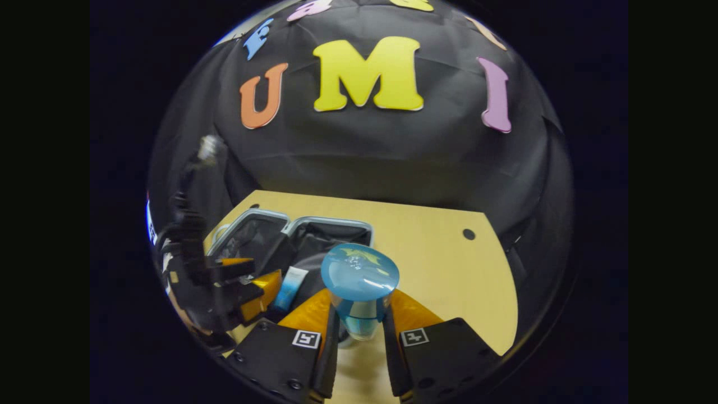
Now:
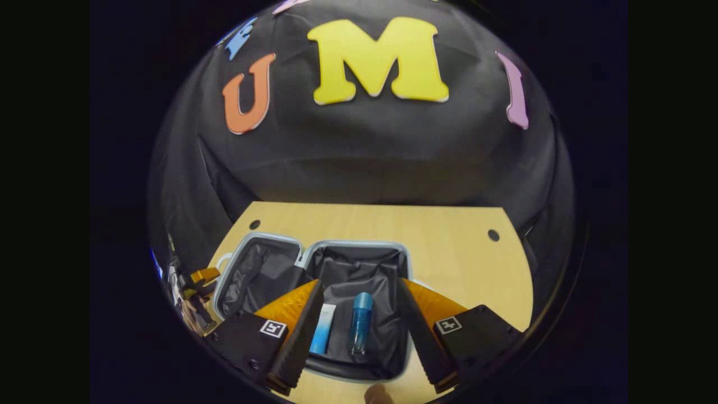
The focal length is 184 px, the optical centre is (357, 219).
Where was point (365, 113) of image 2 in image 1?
[352, 119]
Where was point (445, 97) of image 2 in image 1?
[419, 107]
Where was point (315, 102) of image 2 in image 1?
[315, 109]
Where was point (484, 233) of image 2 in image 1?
[458, 231]
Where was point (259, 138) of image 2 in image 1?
[266, 133]
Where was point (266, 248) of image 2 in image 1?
[260, 222]
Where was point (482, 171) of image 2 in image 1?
[459, 174]
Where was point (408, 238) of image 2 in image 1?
[382, 229]
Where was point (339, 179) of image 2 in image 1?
[329, 174]
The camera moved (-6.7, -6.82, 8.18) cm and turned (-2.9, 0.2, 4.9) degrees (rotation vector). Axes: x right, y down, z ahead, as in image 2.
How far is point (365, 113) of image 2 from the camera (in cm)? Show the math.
Same point in image 1: (352, 119)
Lens distortion: too large to triangulate
Depth ≈ 41.5 cm
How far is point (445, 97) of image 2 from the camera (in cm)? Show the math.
Same point in image 1: (419, 107)
Lens distortion: too large to triangulate
Depth ≈ 34.5 cm
